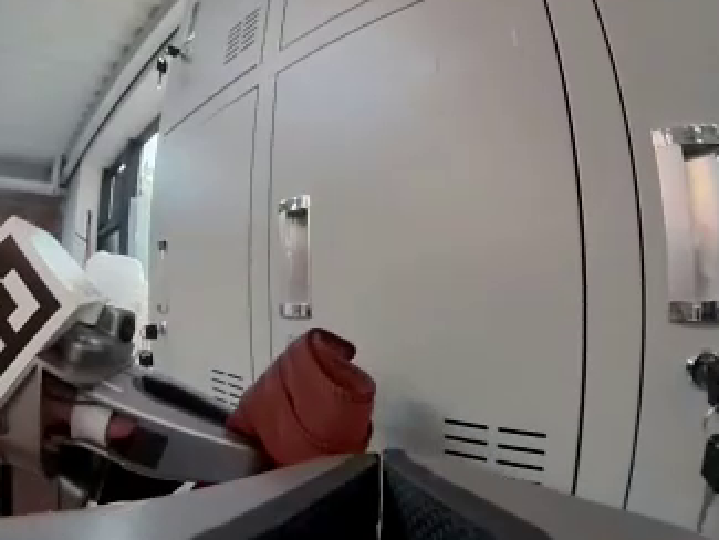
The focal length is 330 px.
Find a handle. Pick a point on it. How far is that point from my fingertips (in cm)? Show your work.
Where the fingertips would meet: pixel (363, 443), depth ≈ 10.7 cm
Handle: pixel (295, 213), depth ≈ 28.5 cm
Forward = object depth - fingertip depth = 28.5 - 10.7 = 17.8 cm
Right of the fingertips ≈ -7.1 cm
Down from the fingertips ≈ -11.7 cm
Straight-line distance = √(forward² + right² + down²) = √(17.8² + (-7.1)² + (-11.7)²) = 22.5 cm
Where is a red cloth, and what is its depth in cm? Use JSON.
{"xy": [308, 410], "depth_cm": 14.0}
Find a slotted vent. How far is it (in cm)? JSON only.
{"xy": [244, 32], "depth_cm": 34.3}
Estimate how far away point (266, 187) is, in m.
0.306
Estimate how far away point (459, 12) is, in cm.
20.2
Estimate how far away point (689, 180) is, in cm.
13.7
